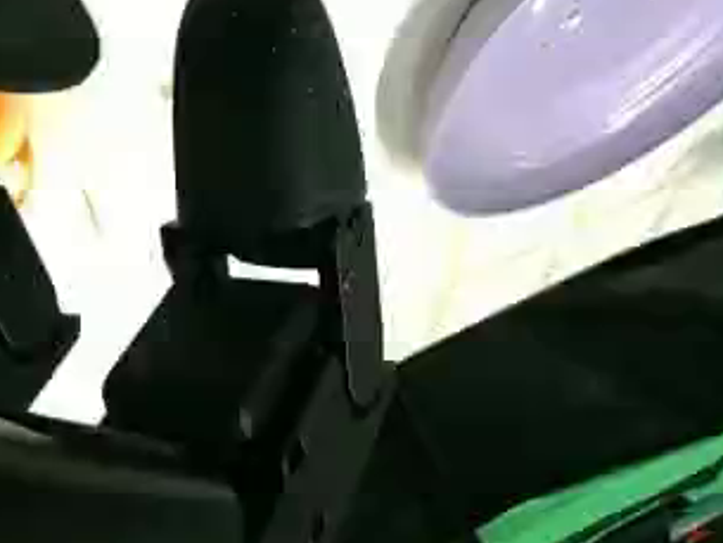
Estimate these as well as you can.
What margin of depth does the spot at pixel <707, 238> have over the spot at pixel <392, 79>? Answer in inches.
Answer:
Approximately 28.3 in.
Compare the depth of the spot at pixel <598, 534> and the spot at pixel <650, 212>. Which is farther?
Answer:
The spot at pixel <598, 534>.
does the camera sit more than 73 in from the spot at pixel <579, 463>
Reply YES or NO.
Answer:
NO.
